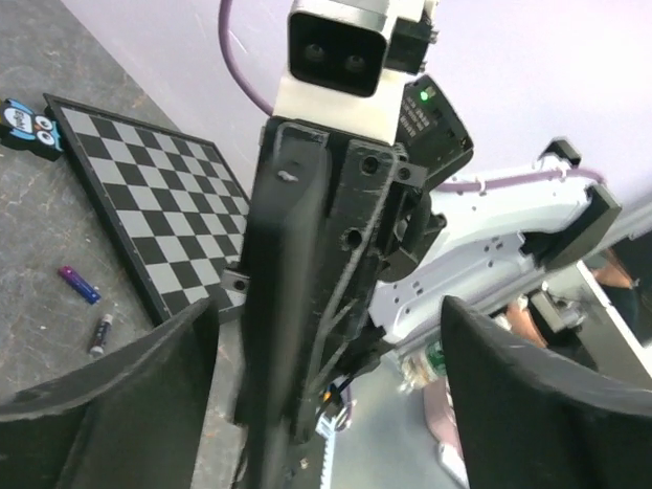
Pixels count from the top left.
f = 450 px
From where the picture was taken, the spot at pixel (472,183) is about 38.7 cm away.
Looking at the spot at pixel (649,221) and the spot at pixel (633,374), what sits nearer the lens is the spot at pixel (649,221).
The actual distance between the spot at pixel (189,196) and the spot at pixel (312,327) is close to 50.1 cm.
